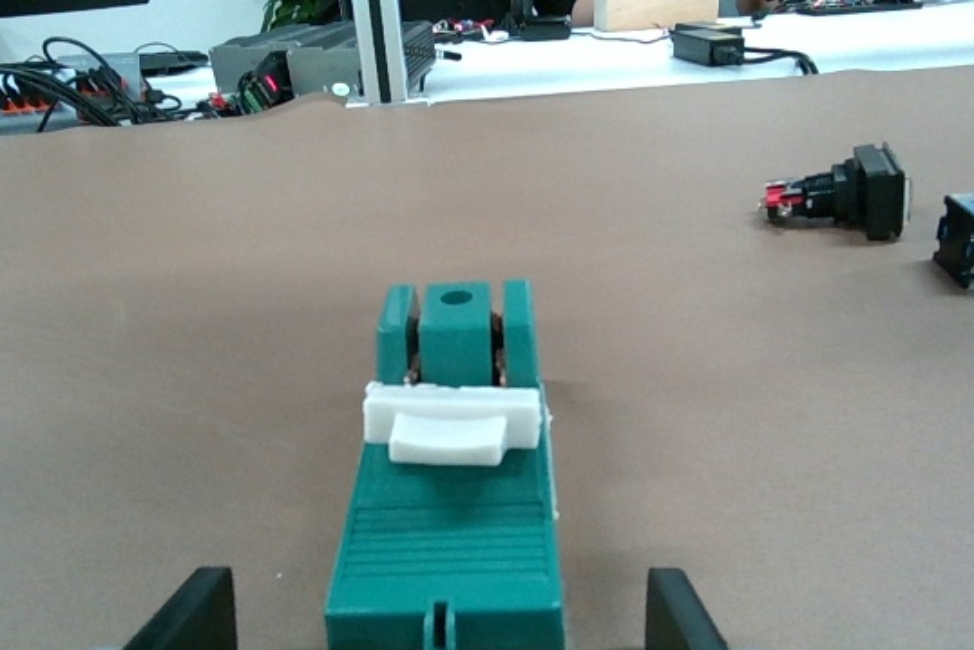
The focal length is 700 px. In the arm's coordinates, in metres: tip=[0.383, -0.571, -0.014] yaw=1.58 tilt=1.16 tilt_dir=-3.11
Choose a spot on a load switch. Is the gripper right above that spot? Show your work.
Load switch: at (453, 484)
Where the gripper would land: (439, 609)
Gap right in the image ≈ 0.005 m
Gap up in the image ≈ 0.005 m
Image right, in the arm's axes = (cos(yaw), sin(yaw)) = (cos(1.58), sin(1.58)) = (-0.009, 1.000)
Image up, in the arm's axes = (-sin(yaw), cos(yaw)) = (-1.000, -0.009)
Move = gap right * image right + gap up * image up = 0.005 * (-0.009, 1.000) + 0.005 * (-1.000, -0.009) = (-0.005, 0.005) m
Target = tip + move = (0.383, -0.571) + (-0.005, 0.005) = (0.378, -0.566) m
Length of the move = sqrt((-0.005)^2 + 0.005^2) = 0.007 m
Lined up (within 0.02 m)? 0.007 < 0.02, so yes
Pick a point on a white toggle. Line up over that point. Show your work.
White toggle: at (453, 422)
Where the gripper would land: (439, 609)
Gap right in the image ≈ 0.005 m
Gap up in the image ≈ 0.019 m
Image right, in the arm's axes = (cos(yaw), sin(yaw)) = (cos(1.58), sin(1.58)) = (-0.009, 1.000)
Image up, in the arm's axes = (-sin(yaw), cos(yaw)) = (-1.000, -0.009)
Move = gap right * image right + gap up * image up = 0.005 * (-0.009, 1.000) + 0.019 * (-1.000, -0.009) = (-0.019, 0.005) m
Target = tip + move = (0.383, -0.571) + (-0.019, 0.005) = (0.364, -0.566) m
Length of the move = sqrt((-0.019)^2 + 0.005^2) = 0.01965 m
Lined up before moving (within 0.02 m)? 0.01965 < 0.02, so yes
